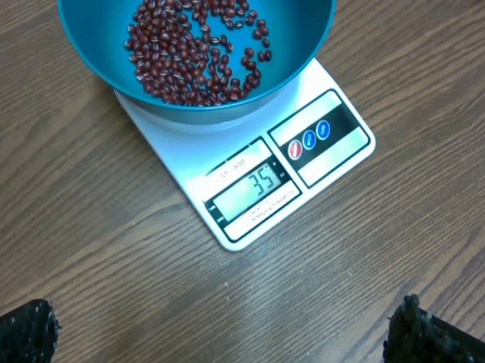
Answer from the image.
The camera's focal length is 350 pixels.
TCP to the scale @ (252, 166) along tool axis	18.4 centimeters
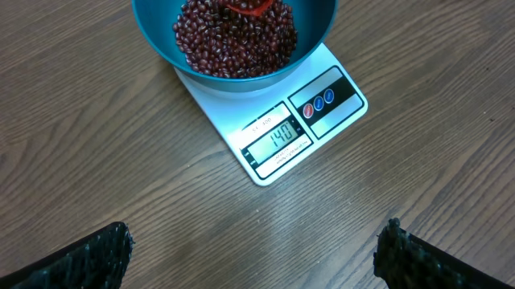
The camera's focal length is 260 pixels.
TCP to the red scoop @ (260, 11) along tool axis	20.4 centimeters
